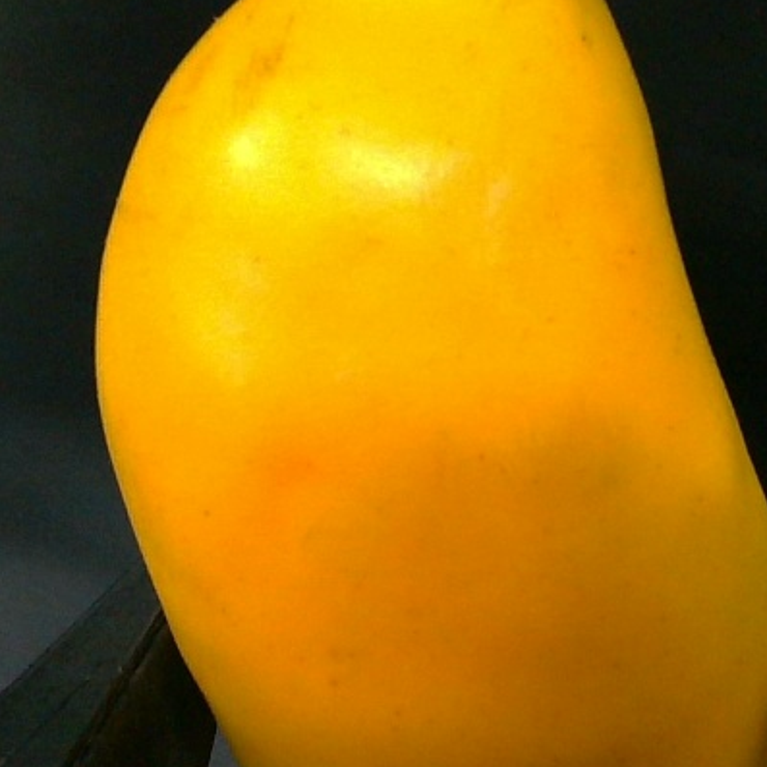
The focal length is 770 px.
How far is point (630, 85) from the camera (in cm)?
6.7
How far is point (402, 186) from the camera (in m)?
0.059
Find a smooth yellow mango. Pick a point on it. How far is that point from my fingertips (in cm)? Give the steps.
Where the fingertips would meet: at (460, 506), depth ≈ 10.0 cm
Smooth yellow mango: at (449, 512), depth ≈ 5.9 cm
Ahead = object depth − fingertip depth = 5.9 − 10.0 = -4.1 cm
Right of the fingertips ≈ -0.4 cm
Down from the fingertips ≈ -0.9 cm
Total distance = √(ahead² + right² + down²) = √((-4.1)² + (-0.4)² + (-0.9)²) = 4.2 cm
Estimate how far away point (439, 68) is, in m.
0.060
